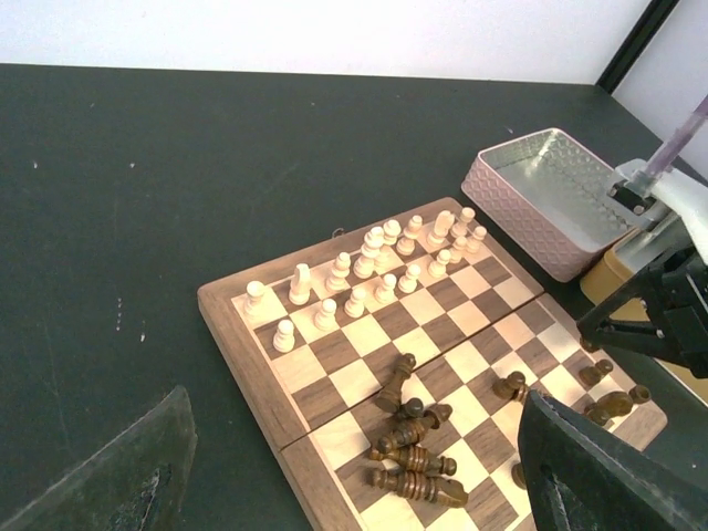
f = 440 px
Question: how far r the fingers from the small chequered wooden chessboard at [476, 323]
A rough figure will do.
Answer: That's about 30 centimetres.

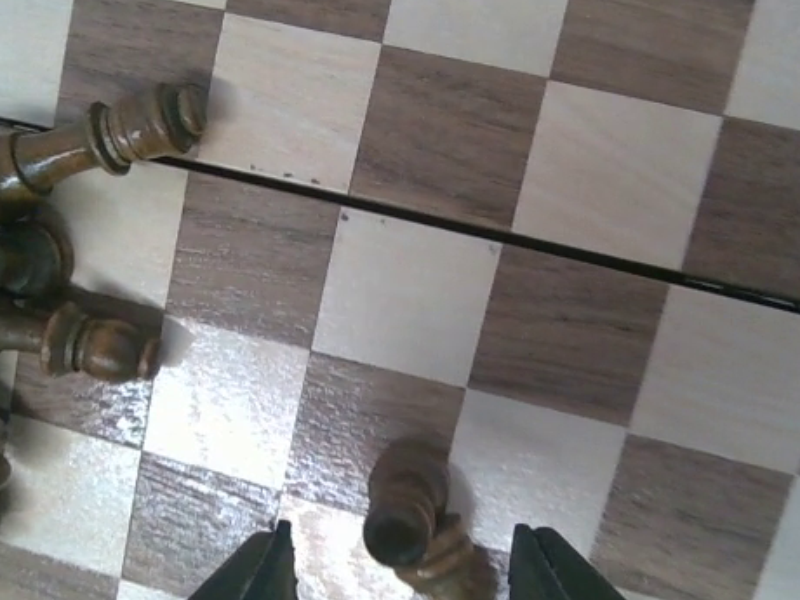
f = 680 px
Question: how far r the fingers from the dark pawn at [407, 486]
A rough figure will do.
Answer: That's about 2 centimetres.

